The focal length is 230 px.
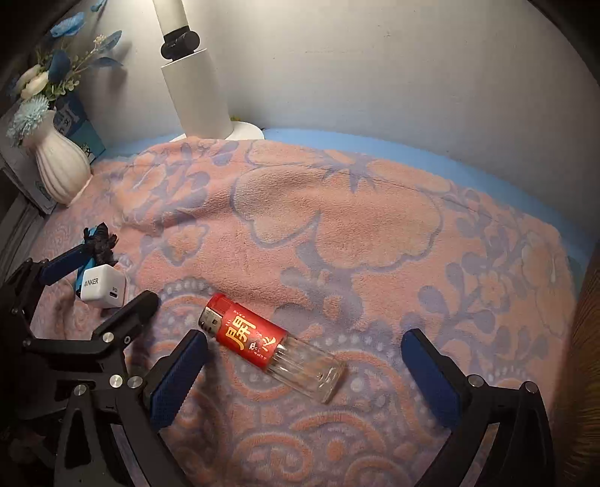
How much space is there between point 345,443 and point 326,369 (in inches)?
1.54

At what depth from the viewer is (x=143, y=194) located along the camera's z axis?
0.165 meters

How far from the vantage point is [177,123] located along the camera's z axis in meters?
0.265

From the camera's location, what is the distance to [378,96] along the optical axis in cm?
17.3

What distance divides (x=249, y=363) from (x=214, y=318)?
1.16 inches

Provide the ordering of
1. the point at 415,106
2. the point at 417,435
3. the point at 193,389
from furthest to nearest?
the point at 415,106 > the point at 193,389 > the point at 417,435

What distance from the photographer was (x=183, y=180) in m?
0.164

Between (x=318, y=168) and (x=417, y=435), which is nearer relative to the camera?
(x=417, y=435)

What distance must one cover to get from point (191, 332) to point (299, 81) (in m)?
0.243

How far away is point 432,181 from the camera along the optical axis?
0.499 ft

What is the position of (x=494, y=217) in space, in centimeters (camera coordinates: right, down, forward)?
(15.5, -3.9, 13.6)

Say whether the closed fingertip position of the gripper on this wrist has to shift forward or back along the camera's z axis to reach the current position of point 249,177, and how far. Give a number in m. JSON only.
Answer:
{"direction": "forward", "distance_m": 0.024}

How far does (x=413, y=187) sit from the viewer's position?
0.486ft

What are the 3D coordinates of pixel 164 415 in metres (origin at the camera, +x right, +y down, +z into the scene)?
(-0.049, 0.053, 0.059)

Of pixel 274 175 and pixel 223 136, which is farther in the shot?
pixel 223 136

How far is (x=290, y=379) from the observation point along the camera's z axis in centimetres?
10.2

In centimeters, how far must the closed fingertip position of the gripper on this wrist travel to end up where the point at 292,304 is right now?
1.9

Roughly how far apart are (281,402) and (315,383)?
0.019 metres

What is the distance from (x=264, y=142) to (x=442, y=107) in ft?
0.578

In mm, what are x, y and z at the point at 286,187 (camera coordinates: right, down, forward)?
(-11, -54, 154)

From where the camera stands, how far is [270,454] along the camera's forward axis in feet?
0.268

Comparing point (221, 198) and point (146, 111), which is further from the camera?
point (146, 111)

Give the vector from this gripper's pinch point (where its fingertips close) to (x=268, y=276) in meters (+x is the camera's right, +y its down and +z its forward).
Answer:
(-0.020, -0.030, 0.001)

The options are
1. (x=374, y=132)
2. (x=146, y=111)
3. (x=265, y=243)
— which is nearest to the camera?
(x=265, y=243)

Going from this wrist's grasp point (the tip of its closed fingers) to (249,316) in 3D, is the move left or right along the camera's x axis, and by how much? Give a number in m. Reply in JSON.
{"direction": "left", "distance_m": 0.028}

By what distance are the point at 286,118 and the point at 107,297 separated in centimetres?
25.0

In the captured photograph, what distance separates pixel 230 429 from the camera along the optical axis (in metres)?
0.089
